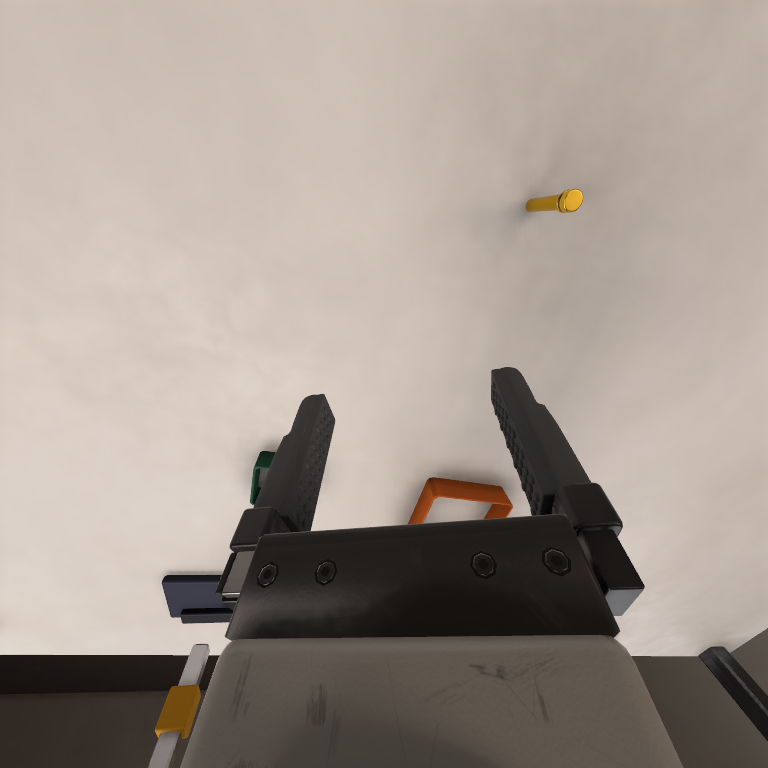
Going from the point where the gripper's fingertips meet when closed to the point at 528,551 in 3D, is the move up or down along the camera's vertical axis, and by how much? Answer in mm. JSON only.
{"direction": "down", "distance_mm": 27}

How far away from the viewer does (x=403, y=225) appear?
0.249 m

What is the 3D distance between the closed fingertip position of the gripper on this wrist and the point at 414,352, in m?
0.178

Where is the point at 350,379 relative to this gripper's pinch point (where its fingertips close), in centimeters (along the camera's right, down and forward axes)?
(-4.4, -1.0, 17.9)

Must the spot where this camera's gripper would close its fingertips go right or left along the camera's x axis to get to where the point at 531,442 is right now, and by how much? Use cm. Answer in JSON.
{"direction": "right", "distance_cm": 3.3}

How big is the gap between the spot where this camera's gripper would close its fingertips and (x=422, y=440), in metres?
0.236

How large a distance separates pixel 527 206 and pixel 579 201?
51mm

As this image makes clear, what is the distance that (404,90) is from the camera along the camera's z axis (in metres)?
0.211

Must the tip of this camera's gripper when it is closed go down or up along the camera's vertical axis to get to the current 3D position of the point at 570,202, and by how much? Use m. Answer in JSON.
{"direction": "up", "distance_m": 0.128}

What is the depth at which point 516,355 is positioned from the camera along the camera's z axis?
0.316 metres

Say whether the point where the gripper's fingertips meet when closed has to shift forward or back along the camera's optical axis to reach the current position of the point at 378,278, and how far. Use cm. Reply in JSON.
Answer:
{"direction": "forward", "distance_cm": 13.7}

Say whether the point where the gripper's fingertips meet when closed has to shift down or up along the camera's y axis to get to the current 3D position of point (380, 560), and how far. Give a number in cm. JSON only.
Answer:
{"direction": "down", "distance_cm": 3.1}

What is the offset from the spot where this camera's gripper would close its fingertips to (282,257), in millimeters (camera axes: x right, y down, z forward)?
(-94, -110, 121)

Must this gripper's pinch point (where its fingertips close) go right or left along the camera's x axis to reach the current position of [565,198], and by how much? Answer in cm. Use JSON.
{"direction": "right", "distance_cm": 11.1}

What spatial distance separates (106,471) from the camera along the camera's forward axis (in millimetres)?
331

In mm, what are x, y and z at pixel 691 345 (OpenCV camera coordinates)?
(338, -42, 332)

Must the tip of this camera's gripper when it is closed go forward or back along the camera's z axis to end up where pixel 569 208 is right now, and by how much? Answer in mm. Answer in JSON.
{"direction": "forward", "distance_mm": 76}

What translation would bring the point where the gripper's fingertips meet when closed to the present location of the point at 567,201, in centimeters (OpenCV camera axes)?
(11.3, -12.8, 7.3)
